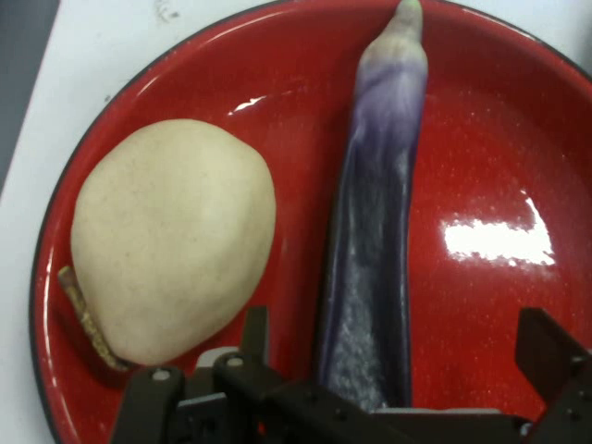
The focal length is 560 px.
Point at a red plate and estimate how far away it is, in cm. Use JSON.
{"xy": [491, 166], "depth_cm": 25.4}
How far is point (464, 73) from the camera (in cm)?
25.6
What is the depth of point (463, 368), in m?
0.23
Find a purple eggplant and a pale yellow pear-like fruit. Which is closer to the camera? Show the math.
Purple eggplant: pixel (380, 232), depth ≈ 21.1 cm
Pale yellow pear-like fruit: pixel (171, 241), depth ≈ 19.0 cm
Depths: 19.0 < 21.1
Answer: pale yellow pear-like fruit
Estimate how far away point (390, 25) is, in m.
0.24
